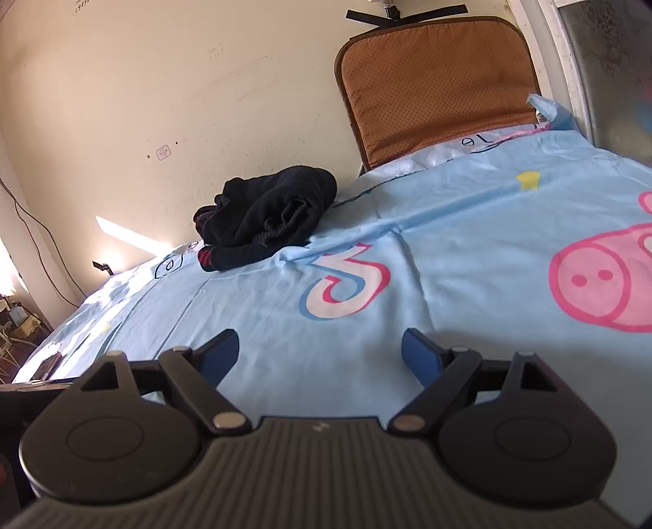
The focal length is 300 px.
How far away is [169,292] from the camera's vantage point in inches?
14.66

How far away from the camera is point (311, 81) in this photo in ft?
1.131

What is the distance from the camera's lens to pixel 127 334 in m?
0.295

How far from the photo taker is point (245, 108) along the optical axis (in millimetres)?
370

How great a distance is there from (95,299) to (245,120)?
0.545 m

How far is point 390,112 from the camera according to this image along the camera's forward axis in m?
0.335

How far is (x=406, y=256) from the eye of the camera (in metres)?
0.205

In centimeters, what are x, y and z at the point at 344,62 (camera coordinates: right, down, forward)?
(2.7, -25.2, 31.4)

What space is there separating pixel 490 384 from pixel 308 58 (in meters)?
0.405

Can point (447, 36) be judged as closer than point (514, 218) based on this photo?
No

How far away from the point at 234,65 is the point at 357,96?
0.591 ft

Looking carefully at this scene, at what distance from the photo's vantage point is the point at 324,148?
382 mm

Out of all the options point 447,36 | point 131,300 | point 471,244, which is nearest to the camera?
point 471,244

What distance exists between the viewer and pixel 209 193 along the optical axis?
433 mm

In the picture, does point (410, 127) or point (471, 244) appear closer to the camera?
point (471, 244)

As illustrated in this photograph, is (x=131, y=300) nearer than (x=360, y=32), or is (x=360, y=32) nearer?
(x=360, y=32)

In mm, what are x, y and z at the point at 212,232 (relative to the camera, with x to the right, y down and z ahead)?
(-133, -39, 346)

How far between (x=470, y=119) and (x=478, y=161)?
0.221 feet

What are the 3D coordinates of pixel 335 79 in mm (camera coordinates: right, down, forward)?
(16, -233, 328)

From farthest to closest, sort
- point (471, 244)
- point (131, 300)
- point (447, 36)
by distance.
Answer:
1. point (131, 300)
2. point (447, 36)
3. point (471, 244)

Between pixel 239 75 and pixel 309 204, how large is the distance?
0.229 meters

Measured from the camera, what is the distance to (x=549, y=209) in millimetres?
174

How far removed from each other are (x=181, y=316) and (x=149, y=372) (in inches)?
8.85
